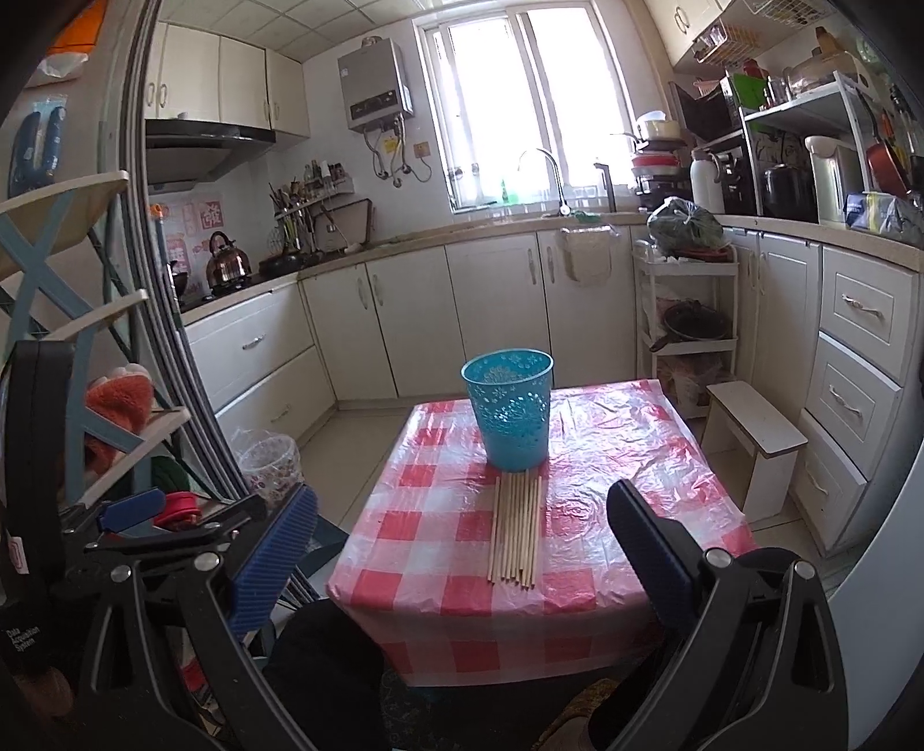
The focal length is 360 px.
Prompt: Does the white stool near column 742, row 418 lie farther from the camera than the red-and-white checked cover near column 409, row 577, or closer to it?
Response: farther

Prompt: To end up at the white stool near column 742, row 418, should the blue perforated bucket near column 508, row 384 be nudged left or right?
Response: right

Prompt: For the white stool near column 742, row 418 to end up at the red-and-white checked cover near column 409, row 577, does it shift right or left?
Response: left

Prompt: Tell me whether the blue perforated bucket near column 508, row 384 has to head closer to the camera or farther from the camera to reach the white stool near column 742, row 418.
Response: farther

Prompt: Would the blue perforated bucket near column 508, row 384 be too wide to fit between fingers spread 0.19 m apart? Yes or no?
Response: no

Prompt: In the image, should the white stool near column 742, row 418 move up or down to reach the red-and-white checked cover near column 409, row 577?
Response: down

